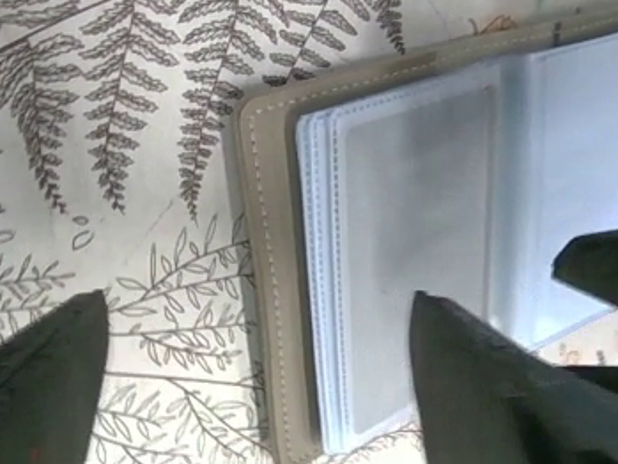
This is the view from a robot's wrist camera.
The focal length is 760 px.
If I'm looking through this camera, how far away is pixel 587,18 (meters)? About 0.220 m.
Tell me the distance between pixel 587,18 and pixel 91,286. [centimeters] About 15.7 cm.
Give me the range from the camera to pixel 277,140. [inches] About 6.8 in.
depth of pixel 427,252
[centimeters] About 20.4 cm.
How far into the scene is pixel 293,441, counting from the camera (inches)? About 8.1 in.
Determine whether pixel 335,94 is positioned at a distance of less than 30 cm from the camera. Yes.
